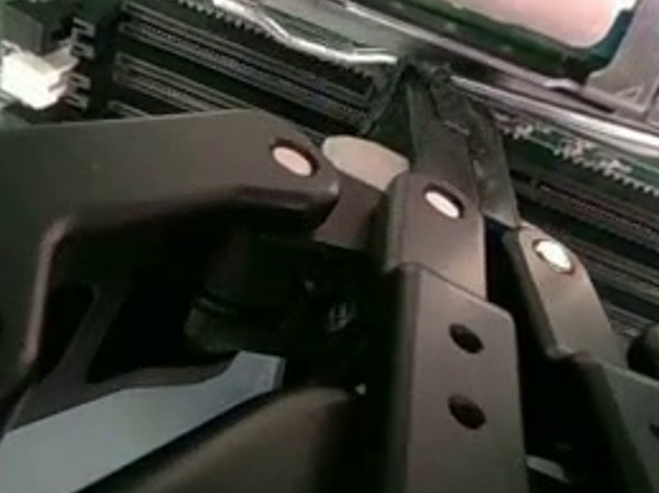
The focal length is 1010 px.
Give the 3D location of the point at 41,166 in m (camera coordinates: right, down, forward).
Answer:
(-0.026, -0.007, 0.093)

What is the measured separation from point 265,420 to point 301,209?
0.031 meters

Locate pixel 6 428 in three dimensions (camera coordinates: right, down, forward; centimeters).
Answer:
(-2.4, 1.4, 7.7)

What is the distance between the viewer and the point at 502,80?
0.490 feet

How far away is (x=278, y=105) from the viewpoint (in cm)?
16.6

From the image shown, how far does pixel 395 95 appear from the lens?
146 mm

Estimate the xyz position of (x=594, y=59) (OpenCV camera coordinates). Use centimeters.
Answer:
(3.7, -2.6, 14.0)

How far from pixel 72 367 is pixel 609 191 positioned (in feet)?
0.298

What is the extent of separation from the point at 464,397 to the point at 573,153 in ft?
0.266

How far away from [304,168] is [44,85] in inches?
2.47

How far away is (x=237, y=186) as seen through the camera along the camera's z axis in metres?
0.104

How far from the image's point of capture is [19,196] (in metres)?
0.088

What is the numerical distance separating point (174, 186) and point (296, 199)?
15mm

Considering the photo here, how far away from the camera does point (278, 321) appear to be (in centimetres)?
11.5

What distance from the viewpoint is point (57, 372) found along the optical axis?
0.099 m

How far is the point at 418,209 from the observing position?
0.115m

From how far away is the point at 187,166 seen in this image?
0.103 metres

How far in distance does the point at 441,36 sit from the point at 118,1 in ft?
0.170
